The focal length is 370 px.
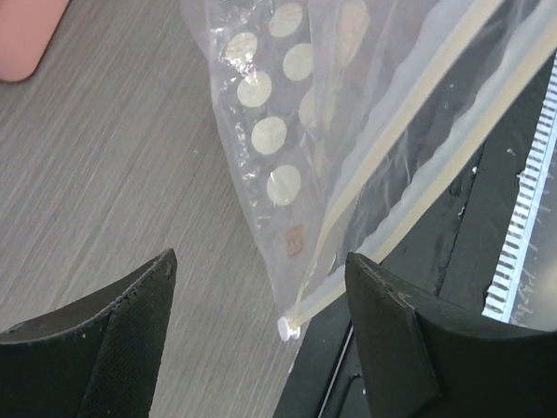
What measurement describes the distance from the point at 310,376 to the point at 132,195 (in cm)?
24.5

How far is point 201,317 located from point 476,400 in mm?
300

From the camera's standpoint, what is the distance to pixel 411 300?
0.095 m

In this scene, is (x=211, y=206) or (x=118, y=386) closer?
(x=118, y=386)

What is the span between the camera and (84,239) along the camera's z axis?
35.5cm

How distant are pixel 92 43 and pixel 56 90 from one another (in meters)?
0.070

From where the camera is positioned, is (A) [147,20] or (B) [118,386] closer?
(B) [118,386]

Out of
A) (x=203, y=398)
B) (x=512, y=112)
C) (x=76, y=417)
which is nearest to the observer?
(x=76, y=417)

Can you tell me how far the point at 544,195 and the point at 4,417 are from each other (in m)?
0.448

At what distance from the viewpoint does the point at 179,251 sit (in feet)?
1.158

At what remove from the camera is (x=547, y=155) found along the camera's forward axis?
38.4 cm

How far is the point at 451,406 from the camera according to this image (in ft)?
0.230

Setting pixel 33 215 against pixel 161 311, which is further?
pixel 33 215

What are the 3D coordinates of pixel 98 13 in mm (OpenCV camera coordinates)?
(-213, -231, 429)

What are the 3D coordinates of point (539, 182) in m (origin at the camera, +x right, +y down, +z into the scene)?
(0.267, -0.027, 0.376)

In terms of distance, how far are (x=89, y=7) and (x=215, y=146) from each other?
0.790 ft

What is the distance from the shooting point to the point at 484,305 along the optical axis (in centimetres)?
34.1

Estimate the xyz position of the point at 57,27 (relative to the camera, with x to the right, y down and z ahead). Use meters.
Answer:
(-0.259, -0.212, 0.423)

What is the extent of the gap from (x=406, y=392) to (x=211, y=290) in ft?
0.893

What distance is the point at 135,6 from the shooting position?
432mm

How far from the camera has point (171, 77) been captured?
40.6cm

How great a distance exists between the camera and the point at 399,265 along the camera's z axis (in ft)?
1.152

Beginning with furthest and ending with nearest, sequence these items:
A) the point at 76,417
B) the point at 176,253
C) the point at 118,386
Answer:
1. the point at 176,253
2. the point at 118,386
3. the point at 76,417
